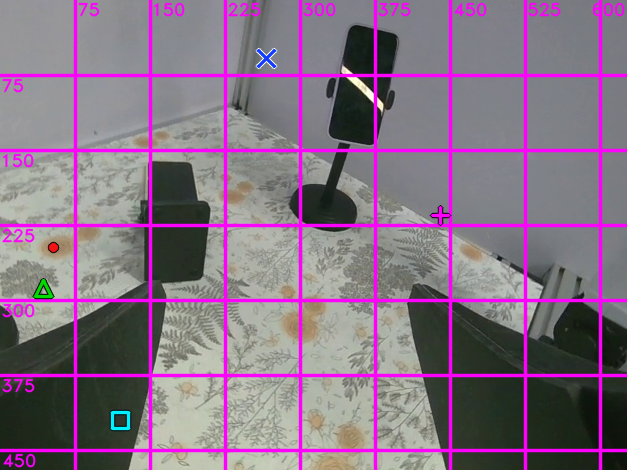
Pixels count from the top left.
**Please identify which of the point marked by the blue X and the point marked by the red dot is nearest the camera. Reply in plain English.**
It's the point marked by the red dot.

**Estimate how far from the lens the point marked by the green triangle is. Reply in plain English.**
About 46.4cm from the camera.

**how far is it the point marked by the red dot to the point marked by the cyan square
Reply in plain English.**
approx 48.6cm

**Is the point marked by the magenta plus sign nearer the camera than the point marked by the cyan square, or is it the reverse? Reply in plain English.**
That's the point marked by the cyan square.

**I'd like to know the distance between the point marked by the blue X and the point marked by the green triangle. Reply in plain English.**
Estimated: 67.1cm.

